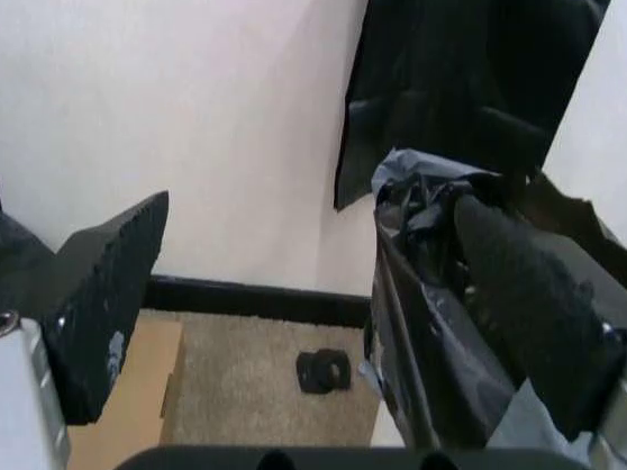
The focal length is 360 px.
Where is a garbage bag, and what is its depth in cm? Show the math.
Location: (481, 24)
Endpoints: (353, 71), (580, 71)
Apparent size = 580 − 353 = 227 px
Physical size ≈ 26.3 cm
Distance = focal length × physical size / apparent size = 360 × 26.3 / 227 = 41.7 cm
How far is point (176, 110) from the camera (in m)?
0.49
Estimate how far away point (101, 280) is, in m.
0.08
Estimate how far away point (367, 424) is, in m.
0.54
